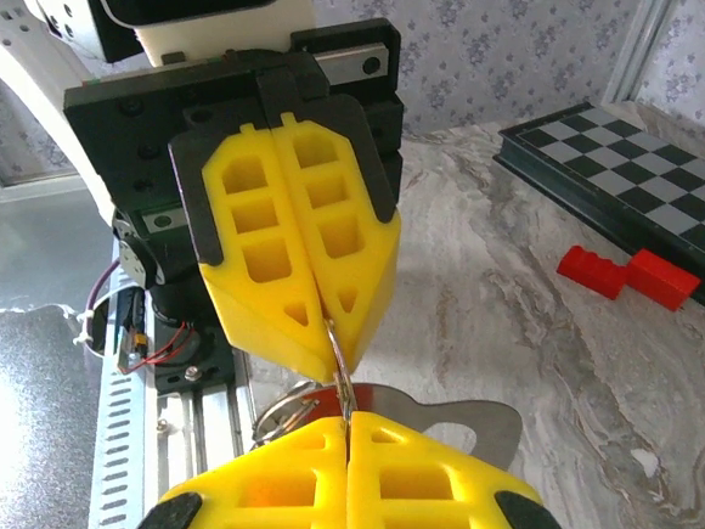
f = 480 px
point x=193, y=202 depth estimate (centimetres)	12
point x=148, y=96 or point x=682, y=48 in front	point x=148, y=96
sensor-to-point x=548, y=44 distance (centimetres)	76
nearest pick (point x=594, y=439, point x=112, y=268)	point x=594, y=439
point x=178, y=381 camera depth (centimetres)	42
